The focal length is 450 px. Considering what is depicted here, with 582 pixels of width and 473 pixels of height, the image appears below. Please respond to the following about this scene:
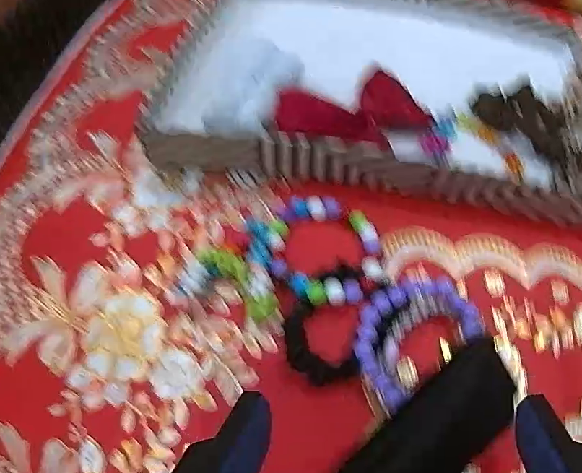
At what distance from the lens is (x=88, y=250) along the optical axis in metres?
0.26

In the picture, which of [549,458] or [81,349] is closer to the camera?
[549,458]

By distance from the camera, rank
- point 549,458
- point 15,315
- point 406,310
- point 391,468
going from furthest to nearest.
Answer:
point 15,315
point 406,310
point 391,468
point 549,458

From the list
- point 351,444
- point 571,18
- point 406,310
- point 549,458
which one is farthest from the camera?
point 571,18

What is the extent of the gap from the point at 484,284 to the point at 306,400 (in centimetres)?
12.1

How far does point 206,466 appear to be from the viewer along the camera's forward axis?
3.35 inches

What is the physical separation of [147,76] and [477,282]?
297 millimetres

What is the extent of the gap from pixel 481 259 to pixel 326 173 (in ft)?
0.35

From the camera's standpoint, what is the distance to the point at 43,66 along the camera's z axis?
47.7cm

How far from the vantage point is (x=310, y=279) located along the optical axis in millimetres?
228

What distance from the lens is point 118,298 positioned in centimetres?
24.1

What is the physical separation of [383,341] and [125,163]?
0.21m

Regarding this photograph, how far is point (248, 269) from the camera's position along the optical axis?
0.23 m

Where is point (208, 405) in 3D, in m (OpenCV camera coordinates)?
(-0.044, 0.082, 0.210)

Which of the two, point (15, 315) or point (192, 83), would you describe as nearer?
point (15, 315)

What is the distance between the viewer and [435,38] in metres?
0.36

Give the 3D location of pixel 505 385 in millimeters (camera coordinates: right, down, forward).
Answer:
(96, 68, 177)

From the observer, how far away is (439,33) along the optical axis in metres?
0.37

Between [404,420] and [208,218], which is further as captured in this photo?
[208,218]

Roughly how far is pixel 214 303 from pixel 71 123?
20.4cm

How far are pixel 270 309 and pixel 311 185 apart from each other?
9.0 centimetres

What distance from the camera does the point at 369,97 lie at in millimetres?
294

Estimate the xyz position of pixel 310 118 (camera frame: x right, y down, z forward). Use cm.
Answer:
(1.0, -7.3, 27.1)
